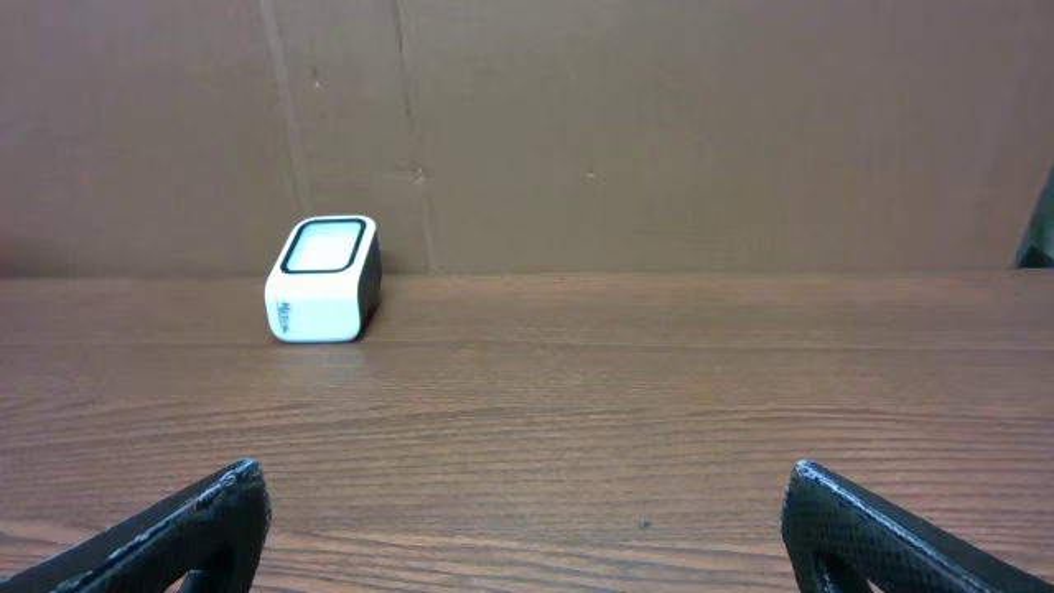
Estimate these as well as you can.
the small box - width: 109 mm
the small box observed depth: 497 mm
